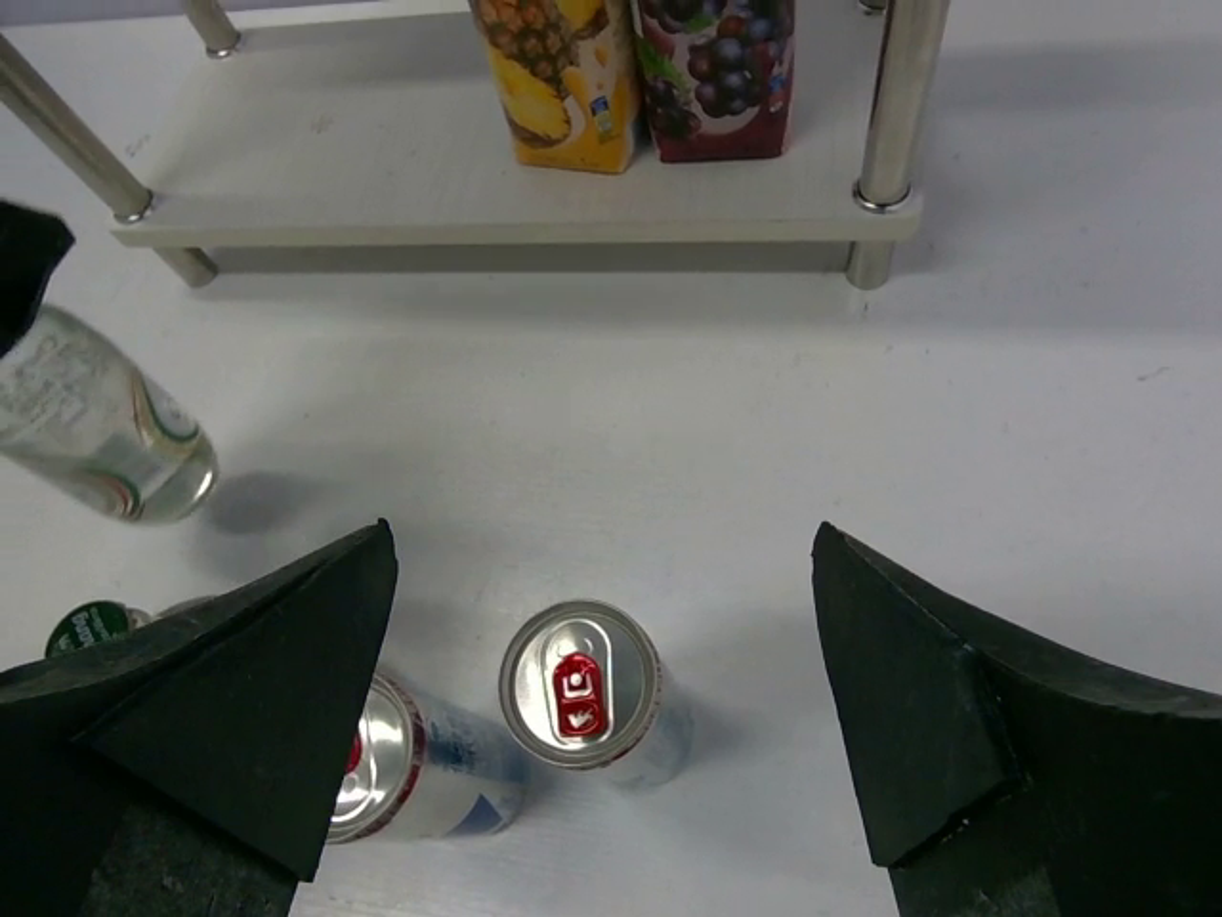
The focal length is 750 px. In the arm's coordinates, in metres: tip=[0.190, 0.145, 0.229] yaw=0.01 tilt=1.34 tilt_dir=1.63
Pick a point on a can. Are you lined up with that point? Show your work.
Can: at (592, 702)
Where the gripper would land if it went straight down: (663, 650)
Offset right in the image ≈ -0.022 m
Offset up in the image ≈ -0.015 m
Image right, in the arm's axes = (cos(yaw), sin(yaw)) = (cos(0.01), sin(0.01)) = (1.000, 0.010)
Image up, in the arm's axes = (-sin(yaw), cos(yaw)) = (-0.010, 1.000)
Move = offset right × image right + offset up × image up = -0.022 × (1.000, 0.010) + (-0.015) × (-0.010, 1.000) = (-0.022, -0.015) m
New position = tip + move = (0.190, 0.145) + (-0.022, -0.015) = (0.168, 0.130) m
Distance to move = √((-0.022)² + (-0.015)²) = 0.027 m
Lined up (within 0.02 m)? 0.027 ≥ 0.02, so no
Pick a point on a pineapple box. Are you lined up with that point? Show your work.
Pineapple box: at (562, 58)
Where the gripper would land if it went straight down: (663, 650)
Offset right in the image ≈ -0.045 m
Offset up in the image ≈ 0.282 m
Image right, in the arm's axes = (cos(yaw), sin(yaw)) = (cos(0.01), sin(0.01)) = (1.000, 0.010)
Image up, in the arm's axes = (-sin(yaw), cos(yaw)) = (-0.010, 1.000)
Move = offset right × image right + offset up × image up = -0.045 × (1.000, 0.010) + 0.282 × (-0.010, 1.000) = (-0.048, 0.282) m
New position = tip + move = (0.190, 0.145) + (-0.048, 0.282) = (0.142, 0.427) m
Distance to move = √((-0.048)² + 0.282²) = 0.286 m
Lined up (within 0.02 m)? 0.286 ≥ 0.02, so no
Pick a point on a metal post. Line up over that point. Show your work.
Metal post: at (913, 29)
Where the gripper would land if it went straight down: (663, 650)
Offset right in the image ≈ 0.107 m
Offset up in the image ≈ 0.240 m
Image right, in the arm's axes = (cos(yaw), sin(yaw)) = (cos(0.01), sin(0.01)) = (1.000, 0.010)
Image up, in the arm's axes = (-sin(yaw), cos(yaw)) = (-0.010, 1.000)
Move = offset right × image right + offset up × image up = 0.107 × (1.000, 0.010) + 0.240 × (-0.010, 1.000) = (0.105, 0.241) m
New position = tip + move = (0.190, 0.145) + (0.105, 0.241) = (0.295, 0.386) m
Distance to move = √(0.105² + 0.241²) = 0.263 m
Lined up already (within 0.02 m)? 0.263 ≥ 0.02, so no
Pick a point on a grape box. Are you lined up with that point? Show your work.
Grape box: at (715, 58)
Where the gripper would land if it went straight down: (663, 650)
Offset right in the image ≈ 0.028 m
Offset up in the image ≈ 0.279 m
Image right, in the arm's axes = (cos(yaw), sin(yaw)) = (cos(0.01), sin(0.01)) = (1.000, 0.010)
Image up, in the arm's axes = (-sin(yaw), cos(yaw)) = (-0.010, 1.000)
Move = offset right × image right + offset up × image up = 0.028 × (1.000, 0.010) + 0.279 × (-0.010, 1.000) = (0.025, 0.279) m
New position = tip + move = (0.190, 0.145) + (0.025, 0.279) = (0.215, 0.424) m
Distance to move = √(0.025² + 0.279²) = 0.280 m
Lined up (within 0.02 m)? 0.280 ≥ 0.02, so no
